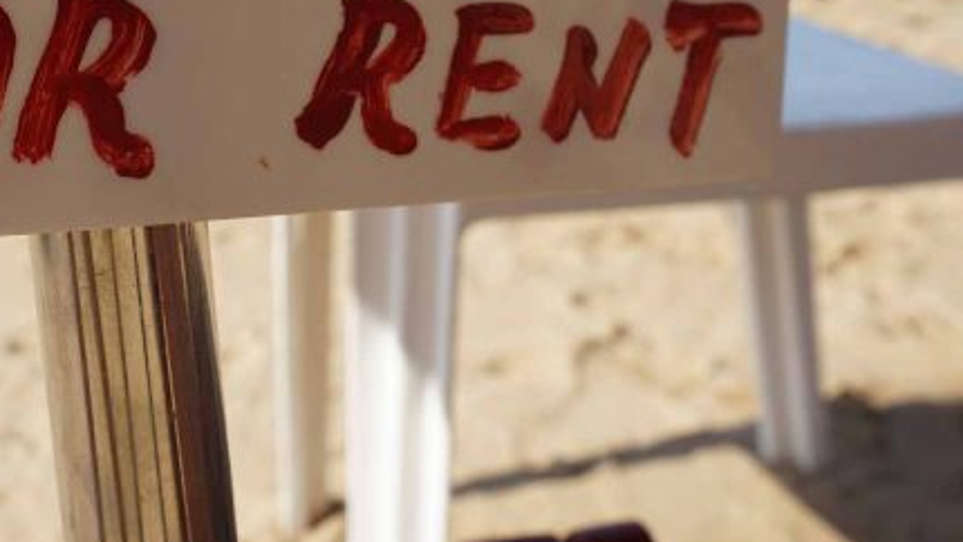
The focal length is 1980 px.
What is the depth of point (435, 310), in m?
1.28
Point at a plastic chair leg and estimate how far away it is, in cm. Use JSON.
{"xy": [301, 363], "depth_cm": 174.2}
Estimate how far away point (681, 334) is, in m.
2.18
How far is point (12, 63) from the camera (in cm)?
65.0
